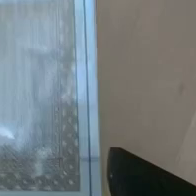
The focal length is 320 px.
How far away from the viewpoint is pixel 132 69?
5.52 inches

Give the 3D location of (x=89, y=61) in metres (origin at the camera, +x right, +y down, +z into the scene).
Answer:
(-0.004, -0.015, 0.133)

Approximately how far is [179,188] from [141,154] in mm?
56

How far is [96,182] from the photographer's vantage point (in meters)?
0.130

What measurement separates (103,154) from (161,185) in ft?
0.174

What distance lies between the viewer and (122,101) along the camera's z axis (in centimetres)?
13.8

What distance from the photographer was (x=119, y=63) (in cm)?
14.0

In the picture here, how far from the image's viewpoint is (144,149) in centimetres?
13.7

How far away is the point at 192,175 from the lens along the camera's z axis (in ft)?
0.451

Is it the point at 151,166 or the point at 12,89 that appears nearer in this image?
the point at 151,166

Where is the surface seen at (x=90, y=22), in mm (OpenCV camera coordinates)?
(-4, -31, 136)

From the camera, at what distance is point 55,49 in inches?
5.18

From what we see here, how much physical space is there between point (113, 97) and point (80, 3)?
0.137ft

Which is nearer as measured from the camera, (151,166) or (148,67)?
(151,166)

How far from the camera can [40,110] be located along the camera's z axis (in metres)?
0.128

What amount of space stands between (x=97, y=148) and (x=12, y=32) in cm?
5.9
